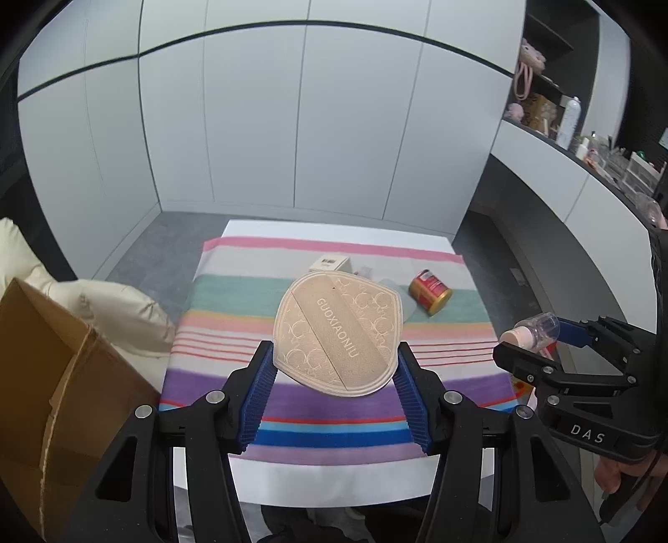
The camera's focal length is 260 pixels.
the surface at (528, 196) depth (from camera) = 1.29 m.
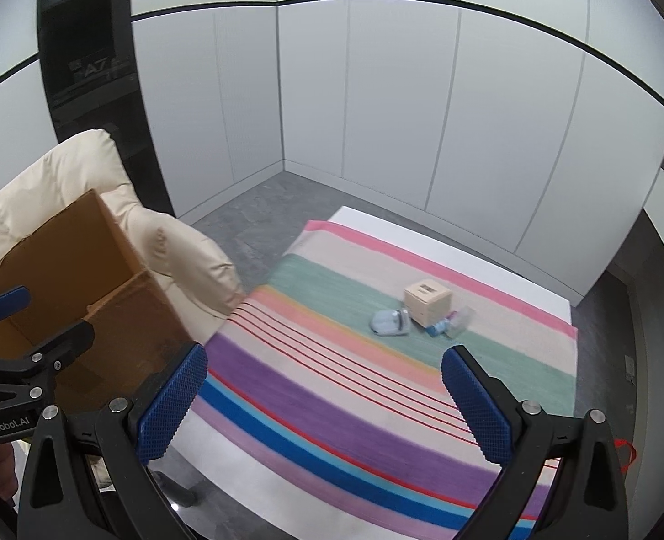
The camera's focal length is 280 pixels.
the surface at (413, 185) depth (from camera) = 1.20 m.
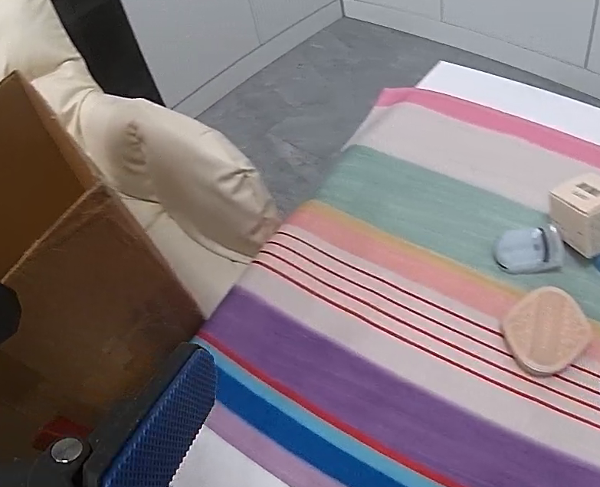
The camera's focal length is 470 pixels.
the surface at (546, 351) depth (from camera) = 0.29 m.
